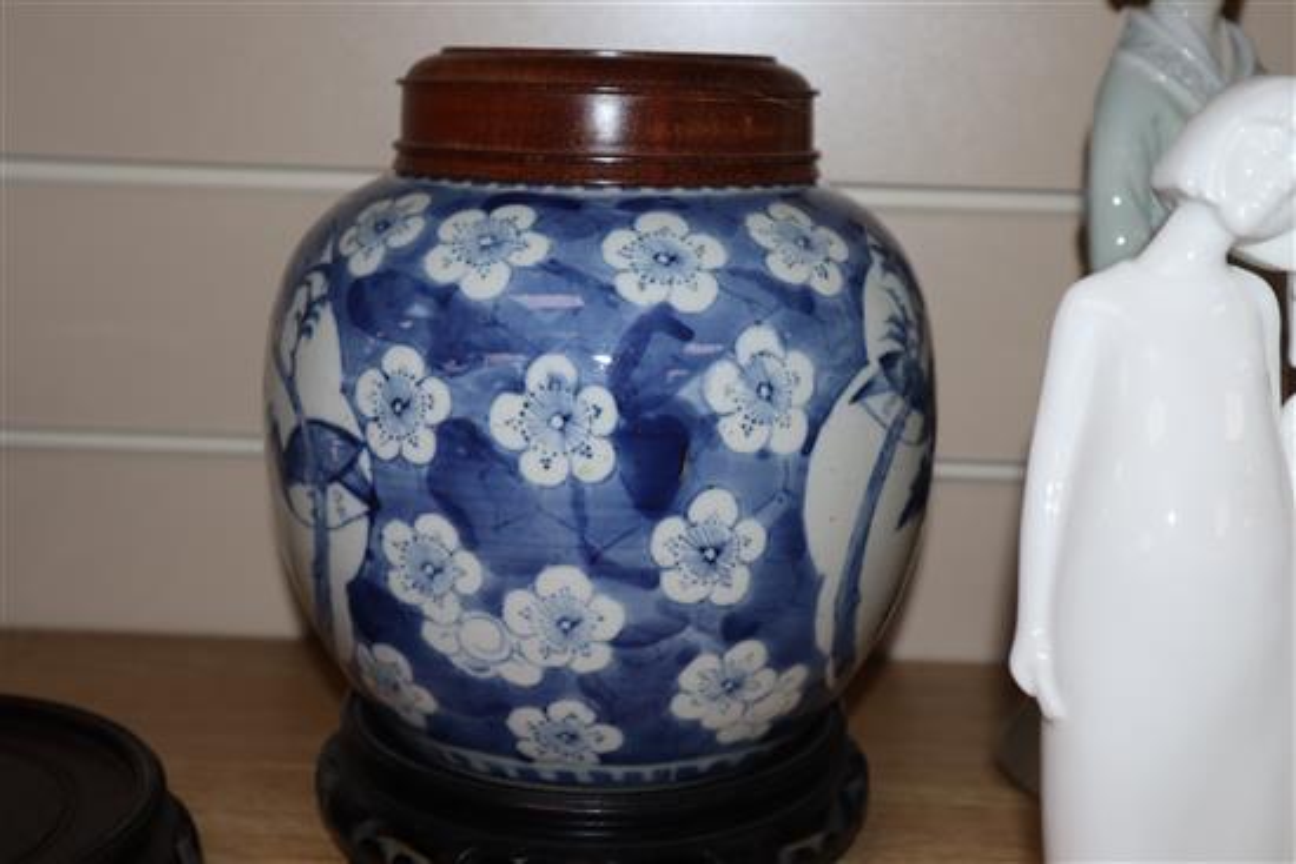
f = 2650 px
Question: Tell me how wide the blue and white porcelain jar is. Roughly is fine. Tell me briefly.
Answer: 20 centimeters

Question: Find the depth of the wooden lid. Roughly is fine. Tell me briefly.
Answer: It's about 79 centimeters away.

